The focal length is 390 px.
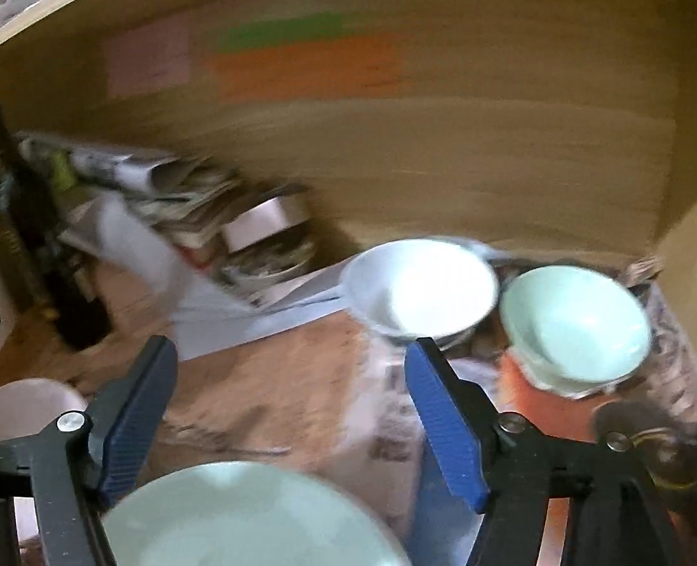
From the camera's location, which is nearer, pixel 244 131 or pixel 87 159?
pixel 87 159

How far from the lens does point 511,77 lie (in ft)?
1.02

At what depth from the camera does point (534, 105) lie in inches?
12.62

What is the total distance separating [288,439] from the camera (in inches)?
10.88

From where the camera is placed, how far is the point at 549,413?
27.7 cm

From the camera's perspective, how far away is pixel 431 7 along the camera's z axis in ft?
0.95

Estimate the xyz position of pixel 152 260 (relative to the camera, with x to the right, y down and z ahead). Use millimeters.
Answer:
(-202, -21, 370)

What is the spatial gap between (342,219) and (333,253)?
45 millimetres

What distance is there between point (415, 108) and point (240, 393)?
1.026ft

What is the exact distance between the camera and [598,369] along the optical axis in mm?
299

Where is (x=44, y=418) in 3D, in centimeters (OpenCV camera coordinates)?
(-24.0, 12.0, 23.5)

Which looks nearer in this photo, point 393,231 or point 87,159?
point 87,159

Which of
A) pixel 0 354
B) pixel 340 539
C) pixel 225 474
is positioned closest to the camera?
pixel 340 539

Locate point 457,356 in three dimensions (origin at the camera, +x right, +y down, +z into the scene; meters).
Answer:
(0.099, 0.066, 0.342)

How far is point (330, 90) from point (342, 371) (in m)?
0.27

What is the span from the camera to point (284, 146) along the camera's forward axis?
0.41 metres

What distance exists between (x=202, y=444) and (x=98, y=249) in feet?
0.75

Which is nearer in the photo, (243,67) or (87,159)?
(87,159)

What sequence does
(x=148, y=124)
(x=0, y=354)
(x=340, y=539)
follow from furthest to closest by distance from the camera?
(x=148, y=124) → (x=0, y=354) → (x=340, y=539)

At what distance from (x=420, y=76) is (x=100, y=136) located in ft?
1.48

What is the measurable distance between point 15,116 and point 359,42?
0.44 m

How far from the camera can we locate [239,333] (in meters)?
0.38

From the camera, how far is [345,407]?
0.30m
